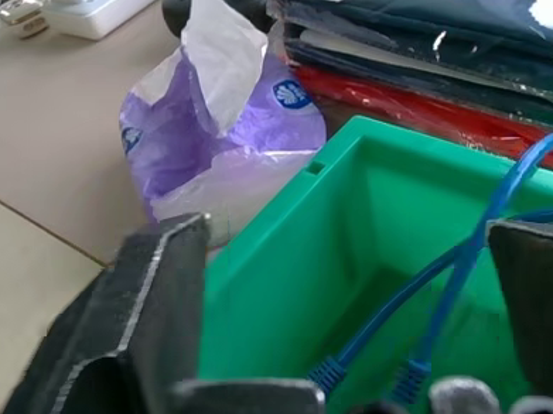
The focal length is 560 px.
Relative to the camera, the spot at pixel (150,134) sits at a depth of 29.9cm.
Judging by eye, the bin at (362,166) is 22.3cm from the camera.
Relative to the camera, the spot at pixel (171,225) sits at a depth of 8.6cm.
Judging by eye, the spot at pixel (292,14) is 32.7cm from the camera.
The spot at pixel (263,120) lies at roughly 28.5cm from the camera.
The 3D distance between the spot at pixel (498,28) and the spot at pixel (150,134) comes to 17.8cm.
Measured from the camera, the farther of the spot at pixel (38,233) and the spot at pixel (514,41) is the spot at pixel (38,233).
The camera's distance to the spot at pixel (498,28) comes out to 24.8cm.
